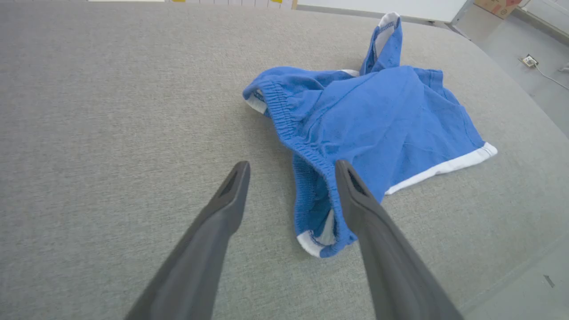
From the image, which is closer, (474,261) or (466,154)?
(474,261)

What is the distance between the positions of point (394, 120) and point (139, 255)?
23.6 centimetres

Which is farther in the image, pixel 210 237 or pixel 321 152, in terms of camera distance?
pixel 321 152

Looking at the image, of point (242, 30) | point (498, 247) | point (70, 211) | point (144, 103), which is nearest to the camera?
point (70, 211)

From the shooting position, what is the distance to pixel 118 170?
167 millimetres

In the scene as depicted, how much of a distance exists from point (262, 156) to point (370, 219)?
138mm

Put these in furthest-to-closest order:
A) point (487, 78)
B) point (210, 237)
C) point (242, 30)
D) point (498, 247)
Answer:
point (487, 78) > point (242, 30) > point (498, 247) > point (210, 237)

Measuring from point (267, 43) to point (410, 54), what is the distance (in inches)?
10.10

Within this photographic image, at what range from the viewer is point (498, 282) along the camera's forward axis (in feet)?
0.70

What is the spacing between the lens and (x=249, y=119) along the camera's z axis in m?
0.22

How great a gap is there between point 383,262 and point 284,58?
272mm

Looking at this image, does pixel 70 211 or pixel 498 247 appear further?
pixel 498 247

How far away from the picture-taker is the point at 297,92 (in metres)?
0.20

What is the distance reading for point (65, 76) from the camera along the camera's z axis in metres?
0.20

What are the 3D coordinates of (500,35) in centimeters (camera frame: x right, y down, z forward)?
(191.0, -101.5, 180.6)

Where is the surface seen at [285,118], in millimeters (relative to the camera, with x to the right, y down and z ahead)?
(1, -26, 168)

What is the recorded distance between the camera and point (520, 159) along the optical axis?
296mm

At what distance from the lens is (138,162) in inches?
6.79

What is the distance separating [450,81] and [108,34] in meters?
0.50

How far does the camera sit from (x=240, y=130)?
8.22 inches

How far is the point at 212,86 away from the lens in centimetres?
23.0

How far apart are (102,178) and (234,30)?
0.24 meters

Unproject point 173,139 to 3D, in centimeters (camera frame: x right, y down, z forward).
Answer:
(-9.7, -1.0, 18.9)
